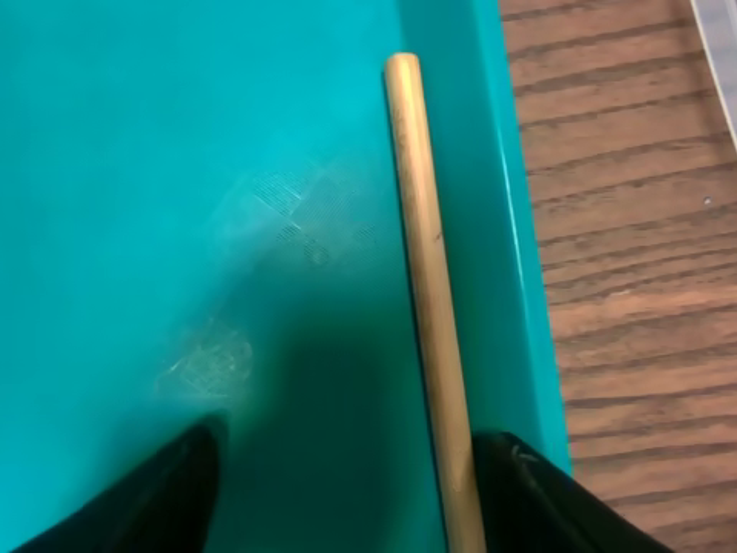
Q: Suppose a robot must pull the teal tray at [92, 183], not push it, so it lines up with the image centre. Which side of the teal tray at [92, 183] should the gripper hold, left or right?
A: Right.
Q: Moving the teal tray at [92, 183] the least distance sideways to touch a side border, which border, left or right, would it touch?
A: Left.
